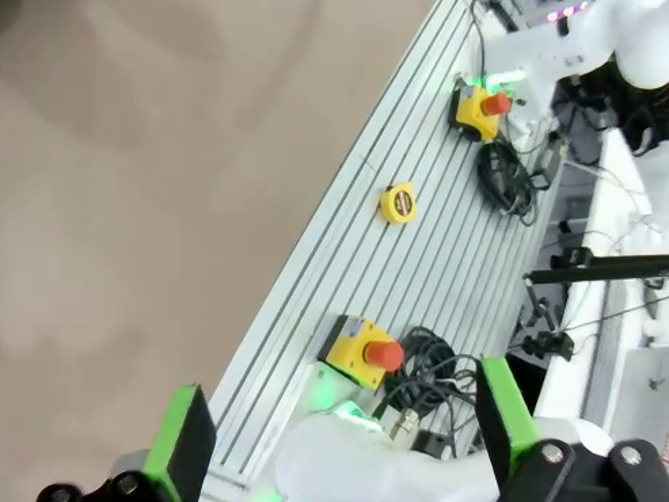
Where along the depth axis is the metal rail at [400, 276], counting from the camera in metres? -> 0.767 metres
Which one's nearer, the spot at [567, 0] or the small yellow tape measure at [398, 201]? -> the small yellow tape measure at [398, 201]
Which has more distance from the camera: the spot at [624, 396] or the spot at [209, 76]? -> the spot at [624, 396]
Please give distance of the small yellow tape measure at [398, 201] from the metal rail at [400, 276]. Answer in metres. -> 0.117 metres
